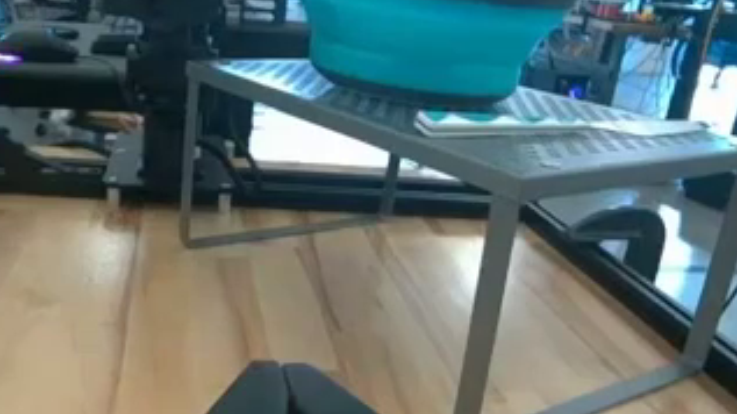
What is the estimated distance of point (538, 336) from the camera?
1.841ft

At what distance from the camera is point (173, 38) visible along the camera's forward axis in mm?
662

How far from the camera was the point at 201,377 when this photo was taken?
1.414ft

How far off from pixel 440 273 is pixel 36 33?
0.733 meters

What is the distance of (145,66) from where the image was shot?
0.673 metres

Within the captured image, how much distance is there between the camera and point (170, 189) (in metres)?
0.700

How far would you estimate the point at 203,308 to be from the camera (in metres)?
0.517

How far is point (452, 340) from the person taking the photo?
53.1cm

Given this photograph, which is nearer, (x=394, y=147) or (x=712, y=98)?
(x=394, y=147)

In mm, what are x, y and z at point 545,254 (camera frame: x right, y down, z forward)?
(155, 45, 727)

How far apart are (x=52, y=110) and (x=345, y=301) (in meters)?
0.660

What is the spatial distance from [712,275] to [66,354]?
0.413 m

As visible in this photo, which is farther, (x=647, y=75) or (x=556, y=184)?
(x=647, y=75)

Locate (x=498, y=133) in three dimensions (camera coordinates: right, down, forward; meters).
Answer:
(0.067, -0.038, 0.427)

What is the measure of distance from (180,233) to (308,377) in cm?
57.0

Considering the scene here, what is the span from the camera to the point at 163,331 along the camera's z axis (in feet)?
1.569

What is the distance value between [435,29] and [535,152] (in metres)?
0.102

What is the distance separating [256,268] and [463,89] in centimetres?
21.7

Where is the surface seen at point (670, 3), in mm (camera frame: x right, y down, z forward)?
(1556, -1063, 4447)

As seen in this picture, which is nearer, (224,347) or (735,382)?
(224,347)

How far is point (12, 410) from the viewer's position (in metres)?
0.368

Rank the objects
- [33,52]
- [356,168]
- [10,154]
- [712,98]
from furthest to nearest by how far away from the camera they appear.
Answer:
[712,98], [33,52], [356,168], [10,154]

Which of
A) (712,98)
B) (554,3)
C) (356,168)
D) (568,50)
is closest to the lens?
(554,3)
